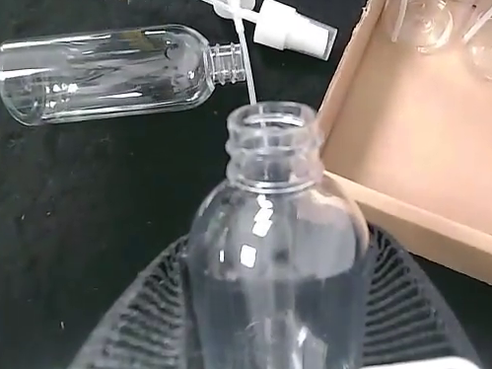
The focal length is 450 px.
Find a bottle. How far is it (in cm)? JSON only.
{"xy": [96, 75], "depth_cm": 20.9}
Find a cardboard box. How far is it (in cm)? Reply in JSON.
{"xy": [465, 164], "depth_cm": 22.6}
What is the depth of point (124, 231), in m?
0.22
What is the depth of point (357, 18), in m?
0.25
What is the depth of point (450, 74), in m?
0.24
